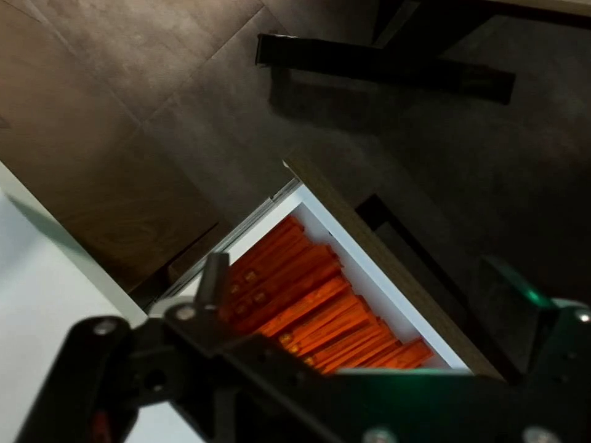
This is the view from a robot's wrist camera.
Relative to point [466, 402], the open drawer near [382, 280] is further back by 36.6 cm.
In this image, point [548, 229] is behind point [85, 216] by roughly 83.1 cm.
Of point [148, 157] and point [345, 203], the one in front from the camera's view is point [345, 203].
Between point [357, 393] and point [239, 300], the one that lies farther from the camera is point [239, 300].
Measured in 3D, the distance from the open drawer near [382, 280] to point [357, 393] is 38.3 cm.
